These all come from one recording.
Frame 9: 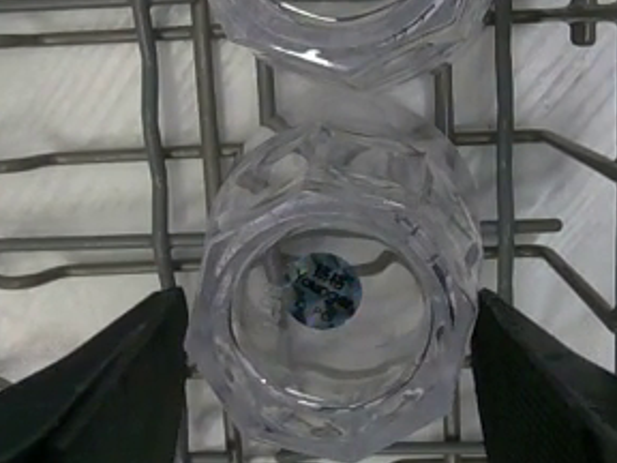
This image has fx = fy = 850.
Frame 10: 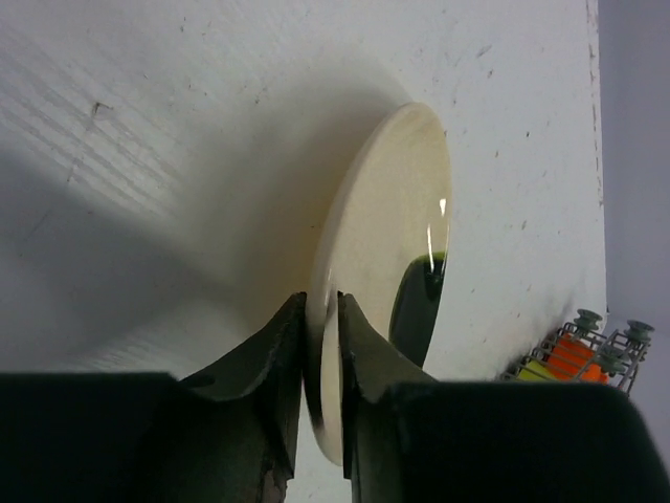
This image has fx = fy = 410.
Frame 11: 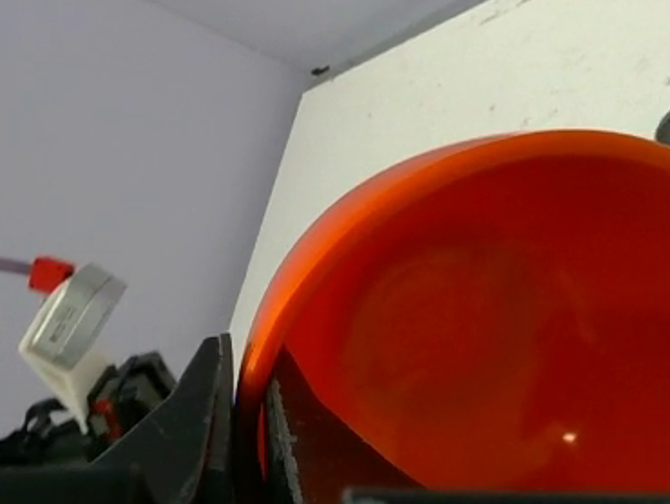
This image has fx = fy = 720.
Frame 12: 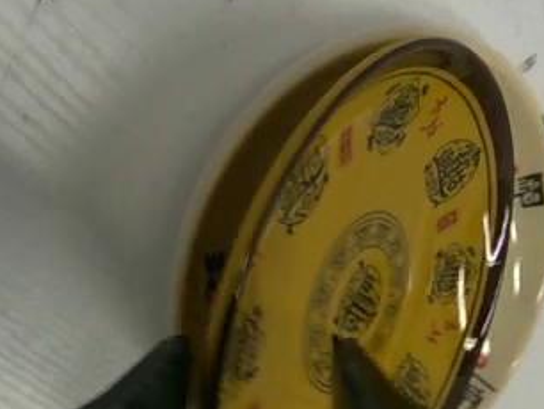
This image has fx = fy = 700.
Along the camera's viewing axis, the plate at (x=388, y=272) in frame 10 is 205 millimeters out.
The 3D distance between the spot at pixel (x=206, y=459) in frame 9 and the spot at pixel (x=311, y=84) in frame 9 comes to 102 millimeters.
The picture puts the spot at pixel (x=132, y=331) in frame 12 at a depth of 199 millimeters.
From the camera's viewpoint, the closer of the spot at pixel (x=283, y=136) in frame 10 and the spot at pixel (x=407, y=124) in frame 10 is the spot at pixel (x=283, y=136) in frame 10.
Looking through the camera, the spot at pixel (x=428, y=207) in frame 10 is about 210 millimeters away.
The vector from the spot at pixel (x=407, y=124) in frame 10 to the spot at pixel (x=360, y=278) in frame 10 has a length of 70 millimeters.
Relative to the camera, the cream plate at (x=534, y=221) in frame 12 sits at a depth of 238 millimeters.
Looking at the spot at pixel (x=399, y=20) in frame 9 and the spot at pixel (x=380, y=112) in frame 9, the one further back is the spot at pixel (x=380, y=112) in frame 9.
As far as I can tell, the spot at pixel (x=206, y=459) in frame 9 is 227 millimeters from the camera.
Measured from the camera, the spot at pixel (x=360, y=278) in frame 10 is 187 millimeters away.
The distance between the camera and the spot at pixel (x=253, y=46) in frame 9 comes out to 132 millimeters.
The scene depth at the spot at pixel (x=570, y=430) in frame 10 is 32 millimeters.
